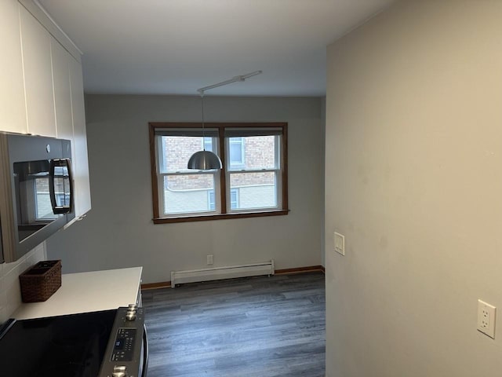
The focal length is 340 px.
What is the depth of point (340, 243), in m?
2.18
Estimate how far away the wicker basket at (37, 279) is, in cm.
200.6
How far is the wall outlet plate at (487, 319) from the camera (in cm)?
120.8
